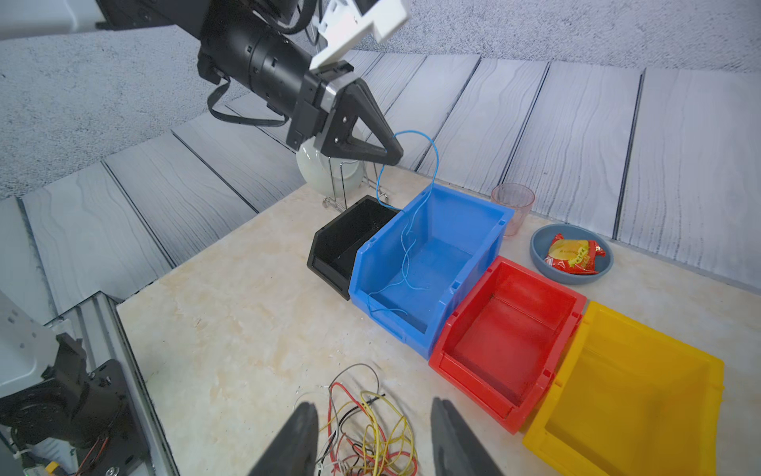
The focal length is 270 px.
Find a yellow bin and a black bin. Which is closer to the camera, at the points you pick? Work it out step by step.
Yellow bin: pixel (627, 415), depth: about 31.3 cm
Black bin: pixel (339, 238), depth: about 53.7 cm
Compare the depths: 31.3 < 53.7
Closer: yellow bin
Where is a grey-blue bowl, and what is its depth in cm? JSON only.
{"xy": [543, 237], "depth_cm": 47.3}
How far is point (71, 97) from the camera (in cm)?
44.2
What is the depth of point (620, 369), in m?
0.342
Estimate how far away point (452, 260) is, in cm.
49.9
